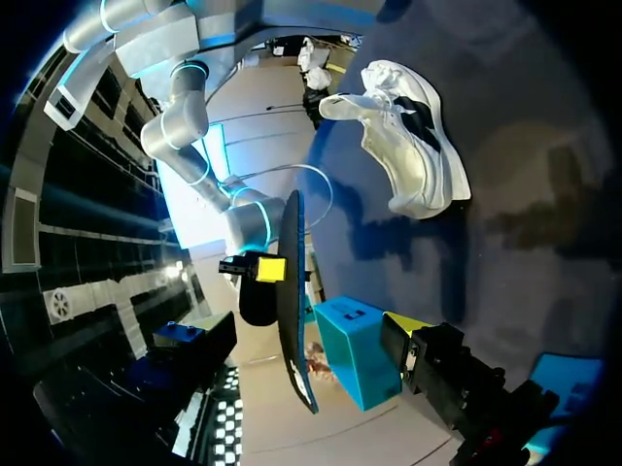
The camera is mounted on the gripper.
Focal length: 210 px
depth at pixel [360, 213]: 0.6m.
less depth (pixel [447, 328] vs pixel [182, 217]): Pixel [447, 328].
range to pixel [155, 173]: 4.3m.
pixel [287, 103] depth (from camera): 2.2m.
pixel [447, 328]–pixel [155, 173] distance: 6.4m.
